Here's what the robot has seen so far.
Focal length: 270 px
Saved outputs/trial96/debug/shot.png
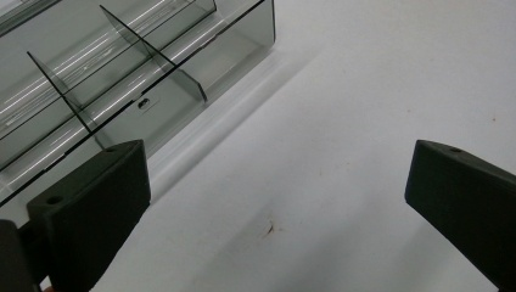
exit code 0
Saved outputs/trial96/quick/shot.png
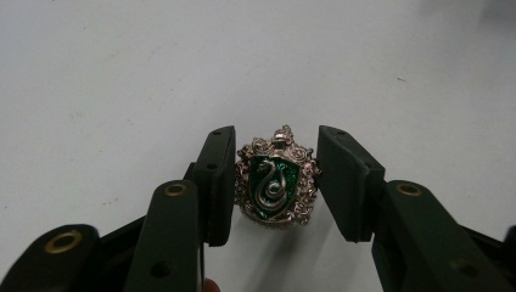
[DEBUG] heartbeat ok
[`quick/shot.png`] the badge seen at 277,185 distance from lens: 9 cm
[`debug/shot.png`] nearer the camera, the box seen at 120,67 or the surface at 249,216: the surface at 249,216
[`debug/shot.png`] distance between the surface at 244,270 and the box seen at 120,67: 17 cm
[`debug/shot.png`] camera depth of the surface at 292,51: 18 cm
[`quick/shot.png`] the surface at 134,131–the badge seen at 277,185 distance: 10 cm
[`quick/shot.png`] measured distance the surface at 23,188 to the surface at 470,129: 24 cm
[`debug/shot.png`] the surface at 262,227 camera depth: 13 cm
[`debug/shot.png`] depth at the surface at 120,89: 18 cm
